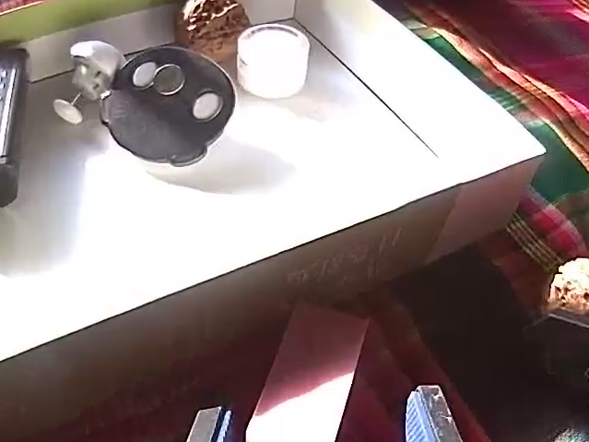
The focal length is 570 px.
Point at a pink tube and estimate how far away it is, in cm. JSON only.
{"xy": [305, 402], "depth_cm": 11.6}
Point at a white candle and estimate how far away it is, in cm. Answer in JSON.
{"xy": [273, 61], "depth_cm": 19.9}
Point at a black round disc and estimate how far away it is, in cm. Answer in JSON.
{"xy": [169, 102], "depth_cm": 17.7}
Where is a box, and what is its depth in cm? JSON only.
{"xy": [416, 222], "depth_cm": 14.5}
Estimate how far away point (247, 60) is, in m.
0.200
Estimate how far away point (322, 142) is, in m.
0.199
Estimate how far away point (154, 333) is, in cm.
11.8
